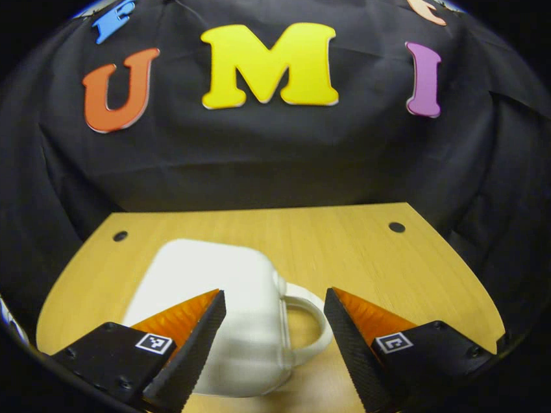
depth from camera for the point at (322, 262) 43.7 cm.
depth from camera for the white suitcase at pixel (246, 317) 18.9 cm.
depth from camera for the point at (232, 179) 54.8 cm.
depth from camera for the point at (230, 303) 20.2 cm.
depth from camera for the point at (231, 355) 14.6 cm.
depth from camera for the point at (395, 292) 34.1 cm.
